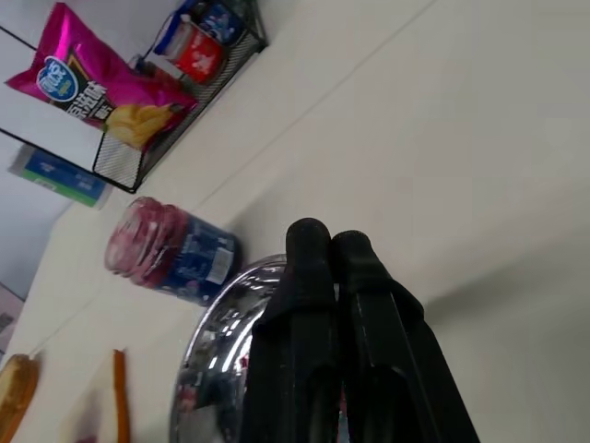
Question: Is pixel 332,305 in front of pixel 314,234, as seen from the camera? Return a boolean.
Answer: True

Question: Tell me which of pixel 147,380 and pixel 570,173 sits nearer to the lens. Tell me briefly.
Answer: Pixel 570,173 is closer.

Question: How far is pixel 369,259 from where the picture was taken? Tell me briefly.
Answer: 8.3cm, roughly.

